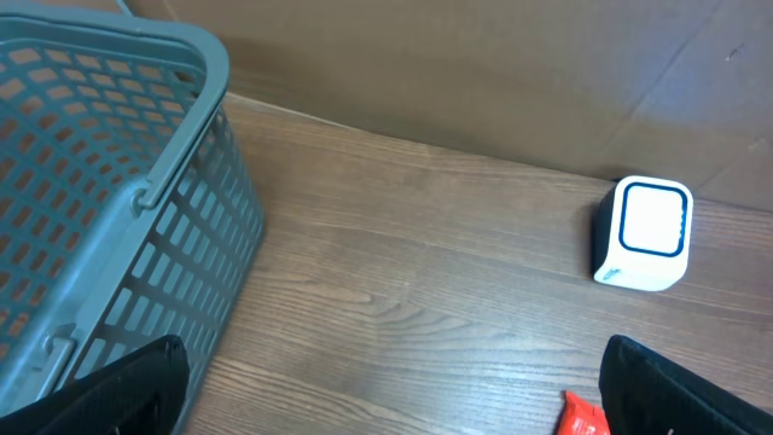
* **range to the teal-grey basket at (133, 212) from gripper tips (centimetres):** 25.8
